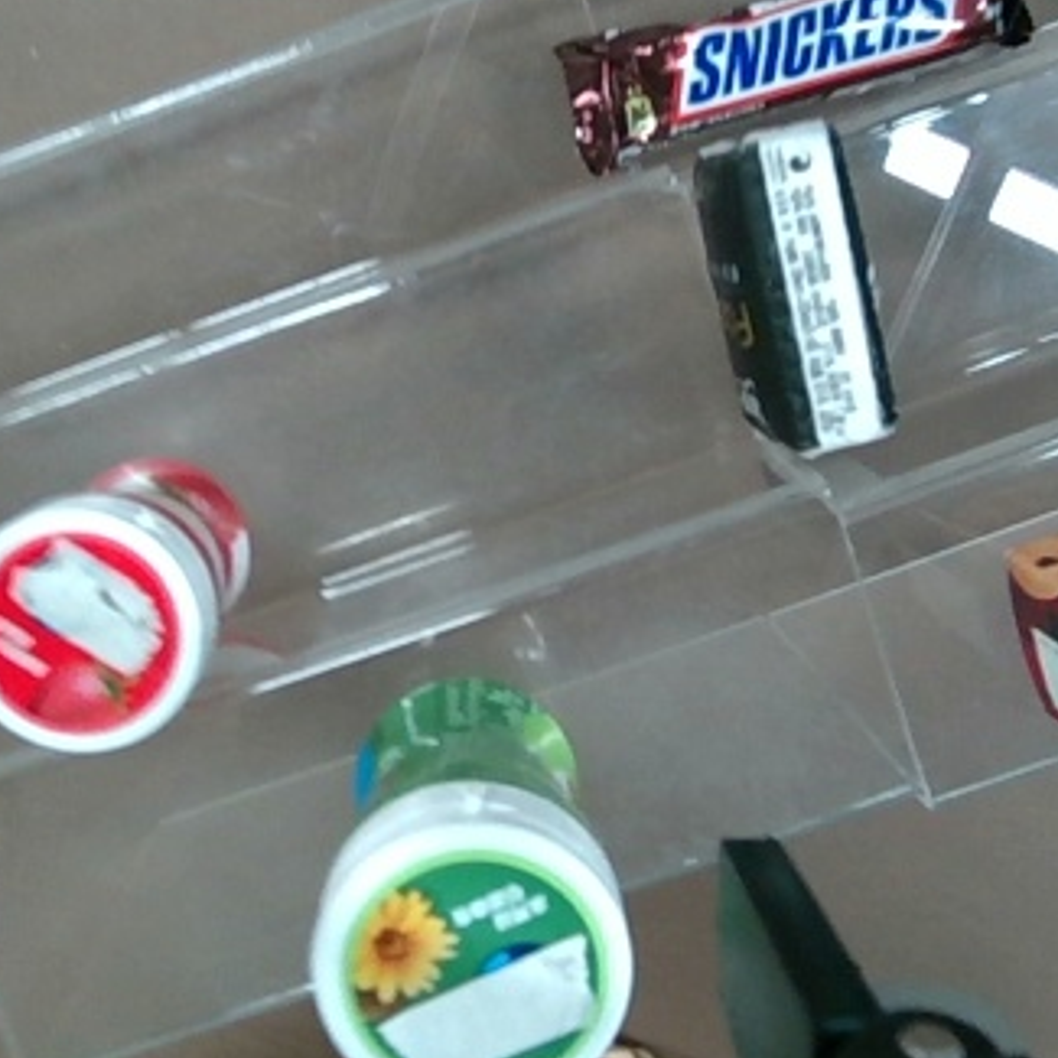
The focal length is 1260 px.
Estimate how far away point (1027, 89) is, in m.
0.401
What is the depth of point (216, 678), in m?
0.302
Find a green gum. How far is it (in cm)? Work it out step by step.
Position in the image: (473, 929)
Opposite edges: (332, 863), (629, 938)
Size in the image = sqrt((629 - 332)**2 + (938 - 863)**2) = 306 px
Real size ~ 5.2 cm
Depth = focal length * real size / size in the image = 1260 * 5.2 / 306 = 21.4 cm
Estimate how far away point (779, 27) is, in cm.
37.0
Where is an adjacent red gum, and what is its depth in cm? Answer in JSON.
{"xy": [102, 603], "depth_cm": 26.8}
